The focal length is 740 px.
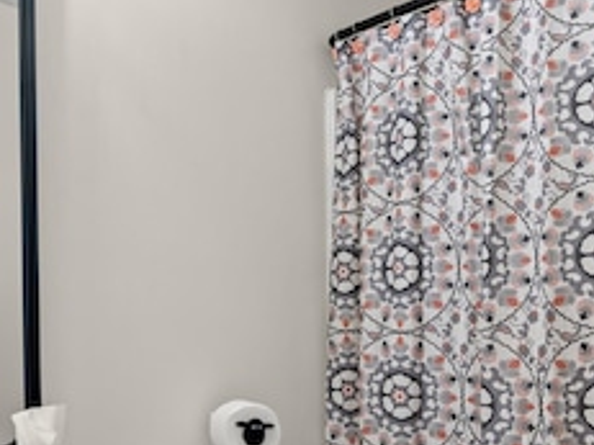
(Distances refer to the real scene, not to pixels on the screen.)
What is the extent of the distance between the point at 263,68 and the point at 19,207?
0.84 metres

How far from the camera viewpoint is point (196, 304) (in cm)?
167

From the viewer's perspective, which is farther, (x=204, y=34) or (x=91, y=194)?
(x=204, y=34)

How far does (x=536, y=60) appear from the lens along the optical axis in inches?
68.2

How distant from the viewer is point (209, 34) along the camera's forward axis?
179 cm

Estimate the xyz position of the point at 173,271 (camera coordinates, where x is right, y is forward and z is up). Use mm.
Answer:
(-271, 1617, -113)

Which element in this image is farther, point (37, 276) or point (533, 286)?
point (533, 286)

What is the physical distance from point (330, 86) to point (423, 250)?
0.58m

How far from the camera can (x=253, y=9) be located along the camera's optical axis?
193 centimetres

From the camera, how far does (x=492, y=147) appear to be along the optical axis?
5.82 feet

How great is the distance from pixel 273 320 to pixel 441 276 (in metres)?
0.43

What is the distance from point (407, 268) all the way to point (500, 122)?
0.41m

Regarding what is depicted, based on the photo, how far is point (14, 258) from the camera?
1.28m

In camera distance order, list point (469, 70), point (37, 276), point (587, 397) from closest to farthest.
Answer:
point (37, 276), point (587, 397), point (469, 70)

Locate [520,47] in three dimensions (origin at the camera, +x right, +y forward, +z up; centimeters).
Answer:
(50, 178, 38)

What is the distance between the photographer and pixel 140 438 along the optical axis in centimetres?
148

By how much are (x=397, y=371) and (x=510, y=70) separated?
76 cm

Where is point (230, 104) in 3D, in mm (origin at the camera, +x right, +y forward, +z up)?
(-161, 1829, 269)

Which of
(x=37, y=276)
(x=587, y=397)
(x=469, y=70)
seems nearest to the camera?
(x=37, y=276)

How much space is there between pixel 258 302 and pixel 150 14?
0.69m

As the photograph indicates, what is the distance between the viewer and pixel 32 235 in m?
1.30

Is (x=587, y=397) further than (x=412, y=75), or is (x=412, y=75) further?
(x=412, y=75)

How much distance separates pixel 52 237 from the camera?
1381 mm
